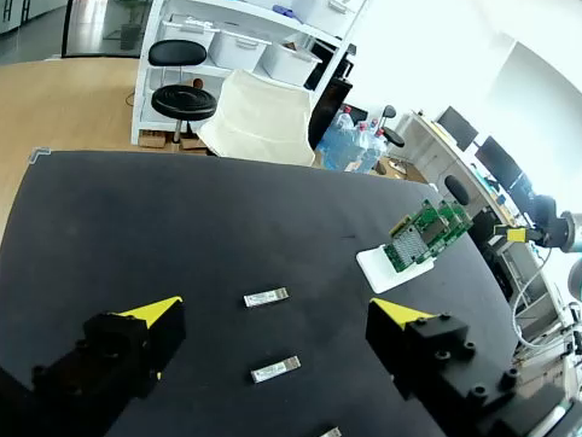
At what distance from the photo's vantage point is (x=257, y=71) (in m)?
1.37

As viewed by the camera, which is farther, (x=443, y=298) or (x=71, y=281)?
(x=443, y=298)

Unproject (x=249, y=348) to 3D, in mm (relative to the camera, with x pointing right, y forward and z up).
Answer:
(-43, 249, -142)

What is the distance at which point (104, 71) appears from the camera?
172.1 centimetres

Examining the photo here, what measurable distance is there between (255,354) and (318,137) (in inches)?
83.18

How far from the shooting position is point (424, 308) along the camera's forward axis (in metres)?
0.42

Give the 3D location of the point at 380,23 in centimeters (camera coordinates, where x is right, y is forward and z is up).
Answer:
(86.3, 171.0, 176.4)

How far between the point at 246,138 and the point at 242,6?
2.422ft

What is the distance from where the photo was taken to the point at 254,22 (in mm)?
1384

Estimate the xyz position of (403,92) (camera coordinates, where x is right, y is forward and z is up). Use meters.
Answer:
(1.302, 2.418, 1.406)

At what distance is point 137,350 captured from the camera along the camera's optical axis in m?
0.06

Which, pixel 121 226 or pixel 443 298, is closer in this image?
pixel 121 226

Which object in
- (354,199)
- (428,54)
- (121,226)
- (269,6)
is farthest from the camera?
(428,54)

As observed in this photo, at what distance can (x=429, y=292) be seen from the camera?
45.4 cm

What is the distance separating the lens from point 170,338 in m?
0.09

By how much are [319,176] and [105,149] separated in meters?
1.42

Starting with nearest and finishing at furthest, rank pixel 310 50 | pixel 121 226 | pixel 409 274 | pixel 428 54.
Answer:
pixel 121 226, pixel 409 274, pixel 310 50, pixel 428 54

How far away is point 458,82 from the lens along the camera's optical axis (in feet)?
7.97

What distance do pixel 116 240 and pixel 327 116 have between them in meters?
2.04

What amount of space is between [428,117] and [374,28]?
1.54m

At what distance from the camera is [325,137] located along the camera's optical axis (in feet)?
7.20

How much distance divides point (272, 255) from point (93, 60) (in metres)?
3.16

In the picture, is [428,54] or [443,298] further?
[428,54]
